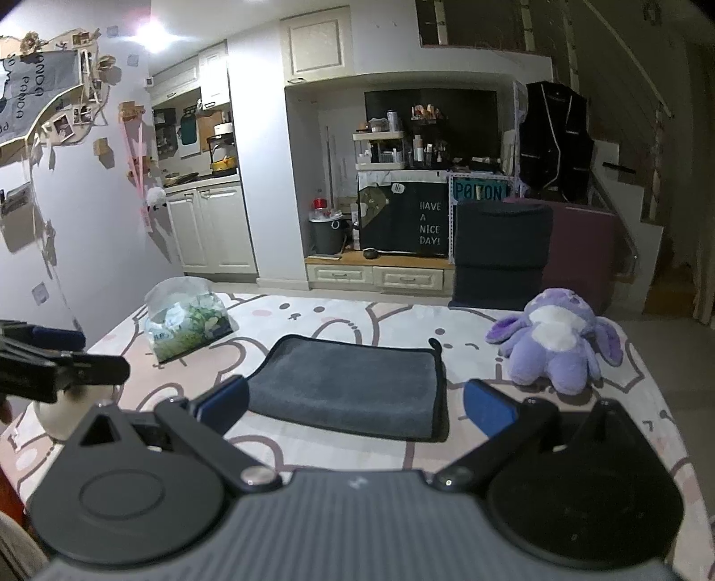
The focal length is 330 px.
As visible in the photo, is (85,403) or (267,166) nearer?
(85,403)

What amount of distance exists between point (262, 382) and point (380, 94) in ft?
7.507

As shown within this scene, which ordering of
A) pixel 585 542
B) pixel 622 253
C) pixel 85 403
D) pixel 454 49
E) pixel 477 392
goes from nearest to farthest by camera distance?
1. pixel 585 542
2. pixel 477 392
3. pixel 85 403
4. pixel 454 49
5. pixel 622 253

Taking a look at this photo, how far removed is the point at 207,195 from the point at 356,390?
244.6 cm

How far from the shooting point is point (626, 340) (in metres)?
0.504

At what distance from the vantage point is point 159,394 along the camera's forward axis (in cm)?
49.4

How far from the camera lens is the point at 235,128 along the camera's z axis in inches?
79.61

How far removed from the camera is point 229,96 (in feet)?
6.322

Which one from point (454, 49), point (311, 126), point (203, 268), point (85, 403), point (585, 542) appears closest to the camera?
point (585, 542)

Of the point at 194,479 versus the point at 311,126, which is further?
the point at 311,126

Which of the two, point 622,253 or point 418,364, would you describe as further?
point 622,253

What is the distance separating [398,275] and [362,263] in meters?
0.267

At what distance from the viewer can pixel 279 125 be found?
1.941 m

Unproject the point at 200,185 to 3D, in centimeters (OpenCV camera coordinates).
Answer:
(-125.6, -94.7, 233.6)

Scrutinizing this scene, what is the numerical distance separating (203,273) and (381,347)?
266.1 cm

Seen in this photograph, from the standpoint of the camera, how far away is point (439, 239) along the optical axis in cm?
214.2

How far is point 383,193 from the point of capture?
2.117m

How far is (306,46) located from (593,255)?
2.156 meters

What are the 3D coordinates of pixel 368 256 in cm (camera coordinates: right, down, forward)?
(7.2, -32.9, 230.9)

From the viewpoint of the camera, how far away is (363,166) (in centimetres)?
205.9

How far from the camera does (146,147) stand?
99.1 cm

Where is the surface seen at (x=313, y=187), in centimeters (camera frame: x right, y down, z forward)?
(-33.0, -88.1, 239.0)

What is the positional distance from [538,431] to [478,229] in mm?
1192
